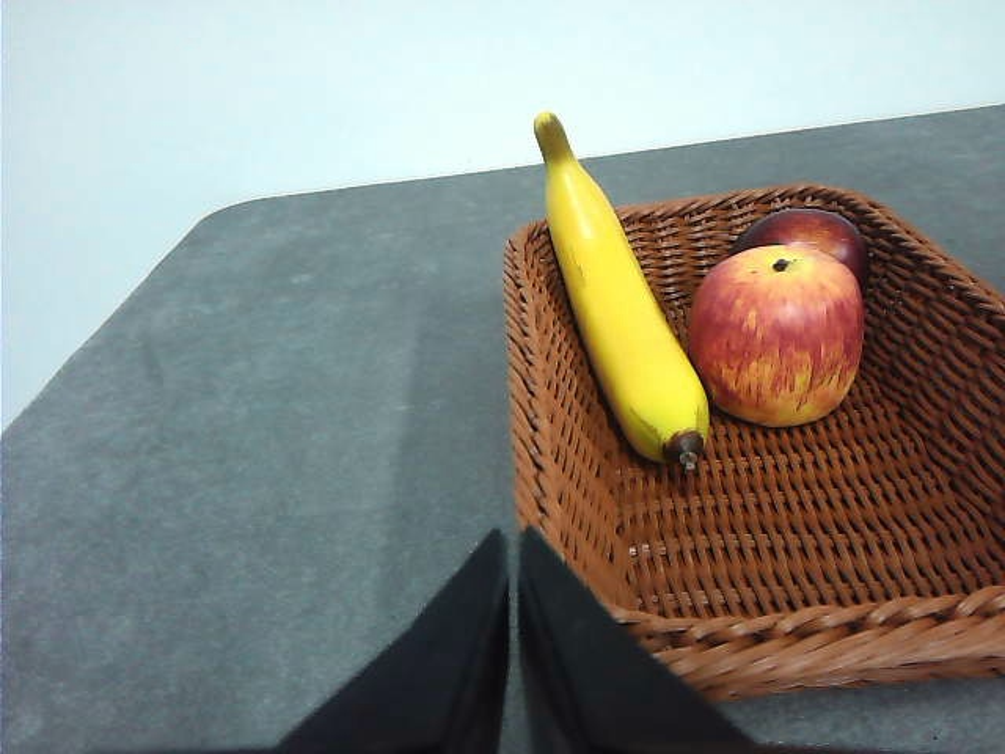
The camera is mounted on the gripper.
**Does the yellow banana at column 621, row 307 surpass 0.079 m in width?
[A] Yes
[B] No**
[B]

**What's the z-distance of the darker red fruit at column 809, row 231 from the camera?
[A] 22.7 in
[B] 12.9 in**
[B]

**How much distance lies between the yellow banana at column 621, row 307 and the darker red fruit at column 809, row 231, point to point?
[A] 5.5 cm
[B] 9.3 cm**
[B]

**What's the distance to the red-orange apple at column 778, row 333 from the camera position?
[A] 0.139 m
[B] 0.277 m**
[B]

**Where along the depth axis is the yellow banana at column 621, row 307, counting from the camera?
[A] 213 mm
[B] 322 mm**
[B]

